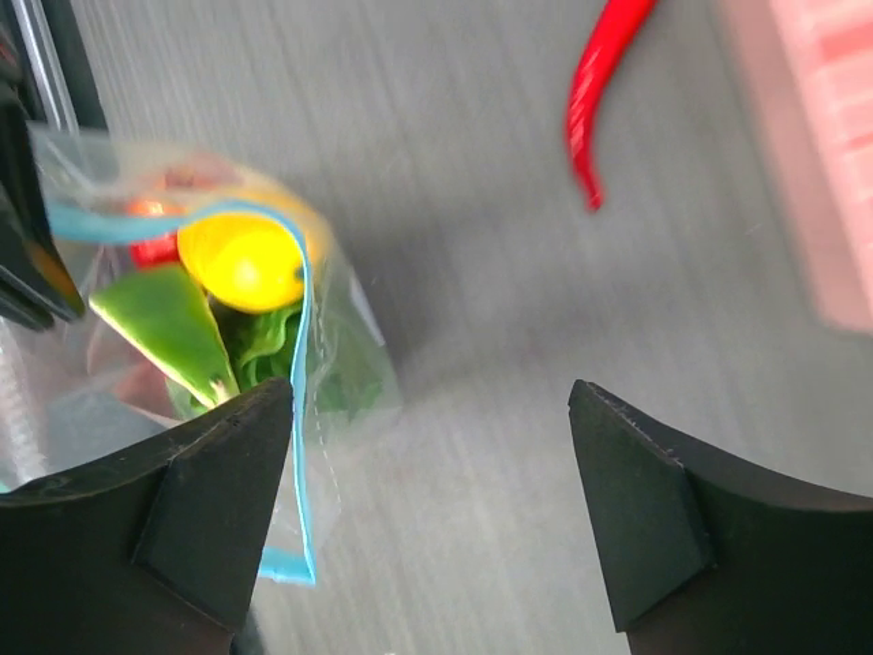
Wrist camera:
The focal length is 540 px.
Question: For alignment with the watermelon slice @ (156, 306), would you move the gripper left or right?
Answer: left

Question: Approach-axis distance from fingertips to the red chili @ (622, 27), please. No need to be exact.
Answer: 29 centimetres

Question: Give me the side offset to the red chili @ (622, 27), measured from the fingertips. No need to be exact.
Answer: right 12 centimetres

